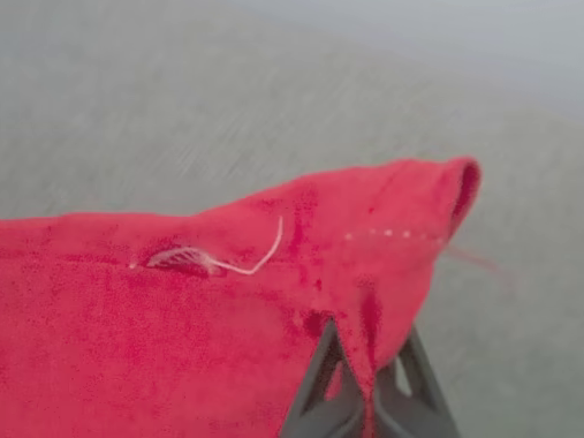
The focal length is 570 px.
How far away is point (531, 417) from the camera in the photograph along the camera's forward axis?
7.78 inches

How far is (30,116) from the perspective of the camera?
29.6 centimetres

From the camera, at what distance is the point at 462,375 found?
0.207 meters

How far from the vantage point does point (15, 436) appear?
205 millimetres

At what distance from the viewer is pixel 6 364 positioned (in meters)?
0.219

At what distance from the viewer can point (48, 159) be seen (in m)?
0.282

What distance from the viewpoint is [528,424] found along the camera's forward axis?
197 millimetres
